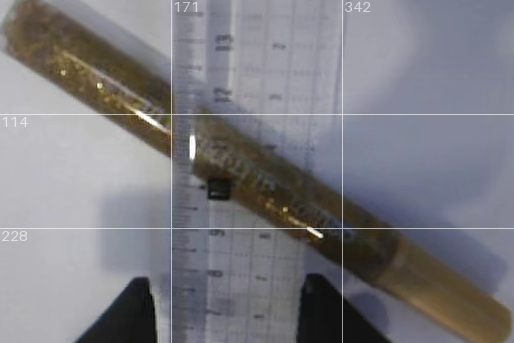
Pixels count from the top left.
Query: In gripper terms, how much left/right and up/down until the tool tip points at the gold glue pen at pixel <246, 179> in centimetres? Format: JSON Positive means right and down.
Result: {"right_cm": 0.5, "down_cm": -3.0}
